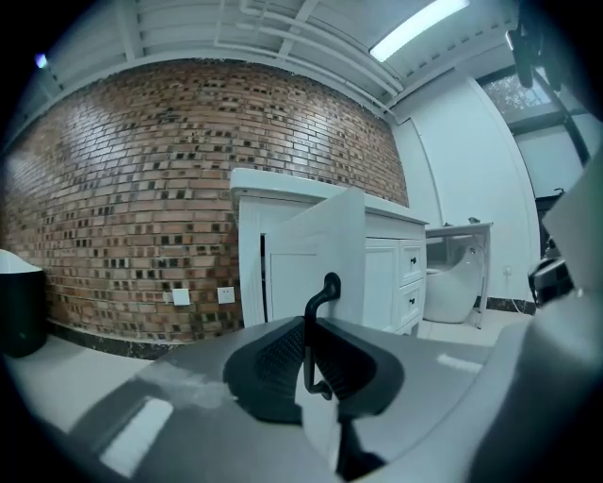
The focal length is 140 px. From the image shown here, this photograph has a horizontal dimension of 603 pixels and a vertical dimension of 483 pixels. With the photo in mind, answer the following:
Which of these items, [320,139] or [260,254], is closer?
[260,254]

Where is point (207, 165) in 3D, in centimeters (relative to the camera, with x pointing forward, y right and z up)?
(65.6, -54.7, 44.6)

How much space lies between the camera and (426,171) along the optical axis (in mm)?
1231

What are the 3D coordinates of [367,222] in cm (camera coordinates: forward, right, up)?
(49.9, 23.7, 8.2)

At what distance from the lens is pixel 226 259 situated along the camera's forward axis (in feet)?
2.256

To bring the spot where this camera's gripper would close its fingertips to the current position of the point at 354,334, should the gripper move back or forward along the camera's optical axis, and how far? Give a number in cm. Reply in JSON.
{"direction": "back", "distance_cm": 3.5}

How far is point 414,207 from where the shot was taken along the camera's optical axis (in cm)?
142.4

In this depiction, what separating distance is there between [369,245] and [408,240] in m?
0.317

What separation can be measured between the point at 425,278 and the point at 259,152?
1.308 m

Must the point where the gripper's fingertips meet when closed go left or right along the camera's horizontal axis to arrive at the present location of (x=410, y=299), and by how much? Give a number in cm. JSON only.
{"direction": "right", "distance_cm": 55.3}

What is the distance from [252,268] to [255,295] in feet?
0.213

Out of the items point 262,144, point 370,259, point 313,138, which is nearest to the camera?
point 370,259

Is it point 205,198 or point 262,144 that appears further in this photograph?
point 262,144

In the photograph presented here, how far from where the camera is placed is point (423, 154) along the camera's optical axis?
1216 millimetres

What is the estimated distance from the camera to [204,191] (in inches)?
25.63

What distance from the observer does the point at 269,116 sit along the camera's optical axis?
2.673 ft

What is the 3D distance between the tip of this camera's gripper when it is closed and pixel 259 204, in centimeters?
29.4

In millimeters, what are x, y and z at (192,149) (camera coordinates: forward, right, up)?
(614, -653, 554)

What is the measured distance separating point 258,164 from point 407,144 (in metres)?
1.877

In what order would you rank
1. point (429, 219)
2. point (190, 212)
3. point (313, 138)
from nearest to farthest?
1. point (190, 212)
2. point (313, 138)
3. point (429, 219)

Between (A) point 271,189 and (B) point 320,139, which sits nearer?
(A) point 271,189

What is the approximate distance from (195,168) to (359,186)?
1.182 metres

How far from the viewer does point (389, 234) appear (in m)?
0.552

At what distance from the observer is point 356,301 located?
0.102 meters

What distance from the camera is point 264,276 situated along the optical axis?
0.326 meters

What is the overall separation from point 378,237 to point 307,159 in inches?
29.45

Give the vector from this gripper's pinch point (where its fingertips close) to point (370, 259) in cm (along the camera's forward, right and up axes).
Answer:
(37.8, 23.4, -0.4)
